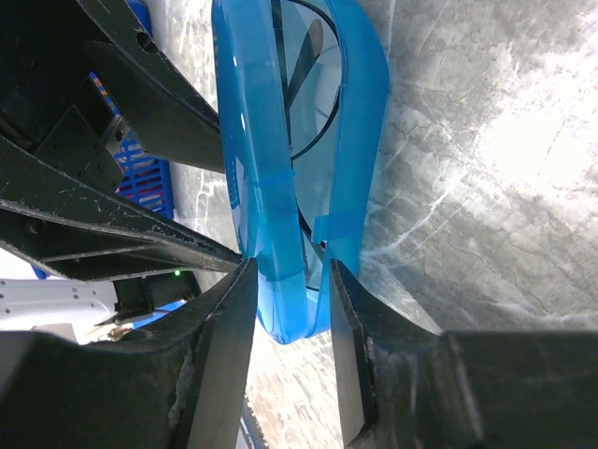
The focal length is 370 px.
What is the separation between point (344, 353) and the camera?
84 millimetres

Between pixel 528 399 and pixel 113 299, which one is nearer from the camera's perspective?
pixel 528 399

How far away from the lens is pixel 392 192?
13.7 cm

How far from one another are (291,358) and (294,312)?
151 millimetres

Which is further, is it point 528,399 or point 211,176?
point 211,176

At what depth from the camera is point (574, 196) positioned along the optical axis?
8.4cm

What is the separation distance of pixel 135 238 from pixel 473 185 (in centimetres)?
12.5

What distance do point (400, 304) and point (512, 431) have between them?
0.409 feet

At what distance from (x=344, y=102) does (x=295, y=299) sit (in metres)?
0.078

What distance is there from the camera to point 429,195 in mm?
122

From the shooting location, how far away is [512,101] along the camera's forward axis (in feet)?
0.298

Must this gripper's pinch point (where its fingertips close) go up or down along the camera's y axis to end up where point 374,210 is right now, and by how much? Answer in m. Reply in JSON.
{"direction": "up", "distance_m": 0.024}

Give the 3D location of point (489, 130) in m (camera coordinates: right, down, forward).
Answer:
(0.049, -0.025, 0.098)

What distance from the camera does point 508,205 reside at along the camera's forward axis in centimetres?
9.8

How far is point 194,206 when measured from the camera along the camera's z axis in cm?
46.2

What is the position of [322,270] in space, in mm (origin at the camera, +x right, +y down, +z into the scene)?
(7, 19, 149)

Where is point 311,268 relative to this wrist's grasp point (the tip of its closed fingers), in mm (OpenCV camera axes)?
(8, 0, -1)

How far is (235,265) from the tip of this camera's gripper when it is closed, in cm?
2.5

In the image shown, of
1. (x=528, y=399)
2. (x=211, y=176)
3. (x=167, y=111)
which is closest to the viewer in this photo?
(x=528, y=399)

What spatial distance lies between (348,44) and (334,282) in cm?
7.4

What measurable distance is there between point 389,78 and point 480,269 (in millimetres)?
69

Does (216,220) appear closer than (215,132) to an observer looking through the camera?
No

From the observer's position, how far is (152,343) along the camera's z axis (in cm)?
6.5

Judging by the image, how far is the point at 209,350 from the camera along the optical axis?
0.074m

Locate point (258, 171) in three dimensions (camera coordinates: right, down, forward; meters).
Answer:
(-0.016, -0.017, 0.120)

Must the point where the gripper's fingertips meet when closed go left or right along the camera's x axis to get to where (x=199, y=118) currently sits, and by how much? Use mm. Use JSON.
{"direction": "left", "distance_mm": 40}

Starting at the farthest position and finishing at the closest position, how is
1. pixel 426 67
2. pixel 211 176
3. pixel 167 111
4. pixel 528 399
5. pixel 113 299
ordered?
pixel 113 299
pixel 211 176
pixel 167 111
pixel 426 67
pixel 528 399
